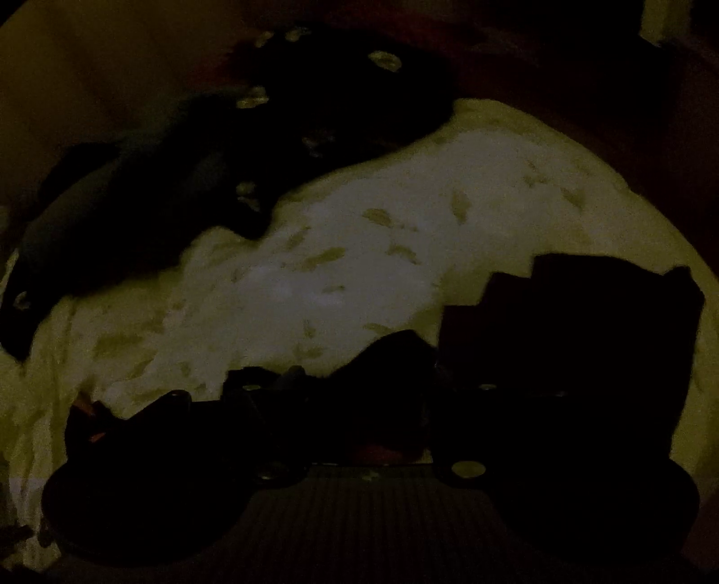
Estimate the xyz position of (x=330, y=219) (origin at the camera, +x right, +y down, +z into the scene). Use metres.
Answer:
(-0.044, -0.083, 0.368)

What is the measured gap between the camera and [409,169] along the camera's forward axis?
37.5 centimetres

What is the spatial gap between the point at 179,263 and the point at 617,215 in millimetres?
590

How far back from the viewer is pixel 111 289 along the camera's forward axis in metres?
0.44

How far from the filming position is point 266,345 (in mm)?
326

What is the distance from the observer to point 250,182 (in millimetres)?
372

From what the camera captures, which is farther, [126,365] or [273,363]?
[126,365]

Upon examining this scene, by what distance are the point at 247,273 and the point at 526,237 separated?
11.85 inches

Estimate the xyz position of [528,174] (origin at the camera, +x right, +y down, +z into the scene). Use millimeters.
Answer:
(172, -131, 323)

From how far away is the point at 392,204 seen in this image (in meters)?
0.36

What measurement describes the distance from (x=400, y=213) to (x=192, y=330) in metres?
0.29

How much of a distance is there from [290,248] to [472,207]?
20.1 cm

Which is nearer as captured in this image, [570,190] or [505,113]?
[570,190]

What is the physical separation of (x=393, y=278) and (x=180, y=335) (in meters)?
0.29

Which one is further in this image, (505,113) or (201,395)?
(505,113)

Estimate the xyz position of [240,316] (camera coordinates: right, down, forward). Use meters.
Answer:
(-0.141, 0.025, 0.348)

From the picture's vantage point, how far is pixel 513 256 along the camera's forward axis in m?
0.30

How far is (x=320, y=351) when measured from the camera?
31.0 centimetres

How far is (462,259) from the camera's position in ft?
1.03

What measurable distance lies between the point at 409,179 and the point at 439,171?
0.120 feet

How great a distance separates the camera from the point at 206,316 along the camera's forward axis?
14.79 inches
